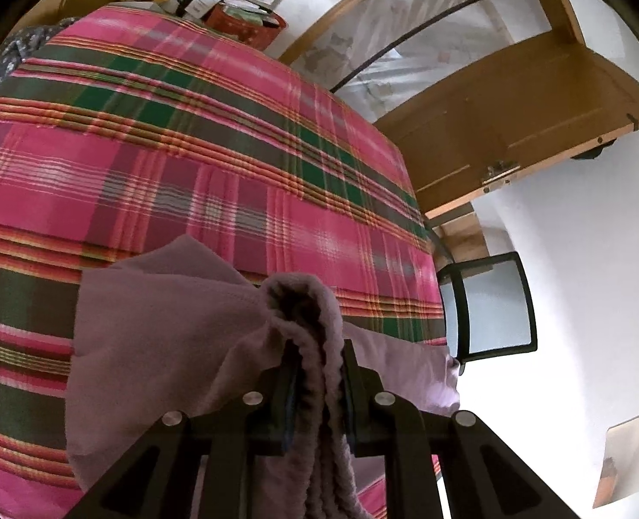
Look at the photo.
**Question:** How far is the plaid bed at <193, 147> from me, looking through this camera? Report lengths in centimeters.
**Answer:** It's 22.0 centimeters away.

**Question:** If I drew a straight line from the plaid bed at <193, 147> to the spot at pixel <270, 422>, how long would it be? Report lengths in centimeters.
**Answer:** roughly 24.3 centimeters

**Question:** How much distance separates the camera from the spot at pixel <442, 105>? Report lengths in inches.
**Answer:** The depth is 47.8 inches.

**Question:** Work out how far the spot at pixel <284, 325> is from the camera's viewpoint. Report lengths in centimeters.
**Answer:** I'd say 11.2 centimeters.

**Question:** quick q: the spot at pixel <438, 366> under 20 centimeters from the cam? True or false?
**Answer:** False

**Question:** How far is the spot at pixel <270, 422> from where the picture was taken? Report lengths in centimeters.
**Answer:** That's 7.1 centimeters.

